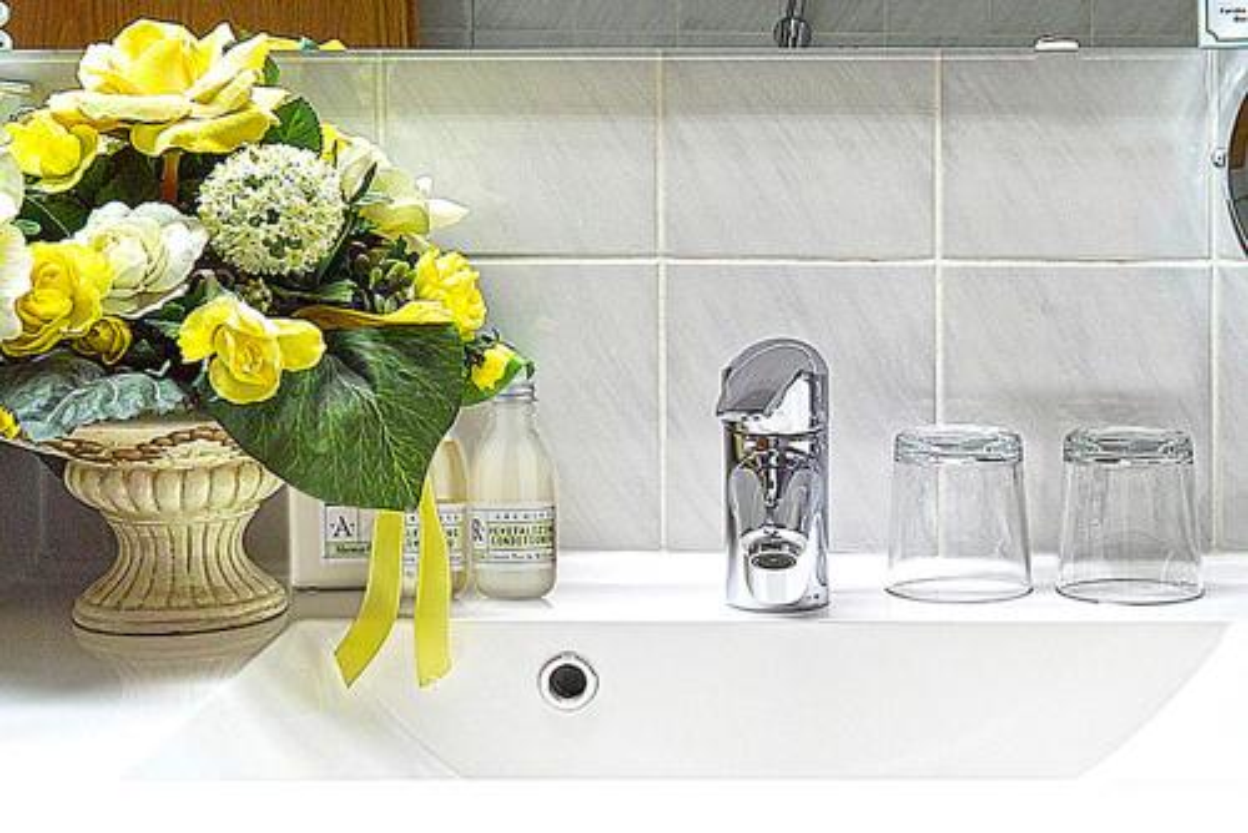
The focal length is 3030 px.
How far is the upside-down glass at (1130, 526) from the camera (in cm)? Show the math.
Edge pixels: (1130, 426), (1130, 604)
Real span ≈ 9.5 cm
Span in pixels = 604 - 426 = 178 px
Depth = focal length * real span / span in pixels = 3030 * 9.5 / 178 = 161.7 cm
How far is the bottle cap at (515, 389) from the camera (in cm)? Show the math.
Edge pixels: (495, 398), (536, 398)
Real span ≈ 2.1 cm
Span in pixels = 536 - 495 = 41 px
Depth = focal length * real span / span in pixels = 3030 * 2.1 / 41 = 155.2 cm
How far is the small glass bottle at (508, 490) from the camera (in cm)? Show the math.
Edge pixels: (514, 382), (513, 601)
Real span ≈ 11.5 cm
Span in pixels = sqrt((514 - 513)^2 + (601 - 382)^2) = 219 px
Depth = focal length * real span / span in pixels = 3030 * 11.5 / 219 = 159.1 cm
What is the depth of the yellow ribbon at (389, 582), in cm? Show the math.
Edge pixels: (426, 477), (422, 686)
Real span ≈ 10.4 cm
Span in pixels = sqrt((426 - 422)^2 + (686 - 477)^2) = 209 px
Depth = focal length * real span / span in pixels = 3030 * 10.4 / 209 = 150.8 cm
